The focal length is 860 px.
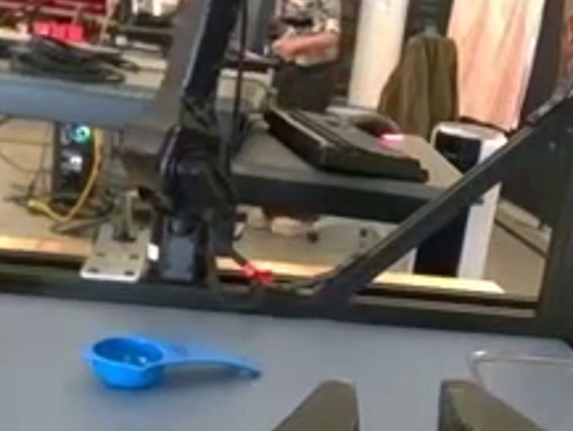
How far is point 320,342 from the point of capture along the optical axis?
2.321 feet

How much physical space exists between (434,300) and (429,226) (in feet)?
0.325

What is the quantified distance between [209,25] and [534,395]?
1.291ft

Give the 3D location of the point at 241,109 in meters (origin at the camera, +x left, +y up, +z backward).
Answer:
(0.068, 0.164, -1.362)

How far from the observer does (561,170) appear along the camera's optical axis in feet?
2.544

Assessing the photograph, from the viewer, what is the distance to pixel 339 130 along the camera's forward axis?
1.330 metres

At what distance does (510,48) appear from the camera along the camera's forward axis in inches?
183.41

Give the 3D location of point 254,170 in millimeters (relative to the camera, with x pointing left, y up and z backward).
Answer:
(40, 59, -1159)

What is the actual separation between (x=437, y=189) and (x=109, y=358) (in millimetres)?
661

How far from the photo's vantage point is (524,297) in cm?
84.4

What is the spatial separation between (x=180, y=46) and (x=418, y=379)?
335 mm

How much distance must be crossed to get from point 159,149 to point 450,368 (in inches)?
11.73

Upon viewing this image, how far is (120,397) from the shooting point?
1.859ft

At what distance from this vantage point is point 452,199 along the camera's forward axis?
29.91 inches

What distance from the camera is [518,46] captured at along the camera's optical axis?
15.167 ft

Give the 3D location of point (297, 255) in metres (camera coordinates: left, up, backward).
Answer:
(-0.016, -0.054, -1.151)

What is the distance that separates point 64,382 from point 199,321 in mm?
166

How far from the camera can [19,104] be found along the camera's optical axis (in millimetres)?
1163
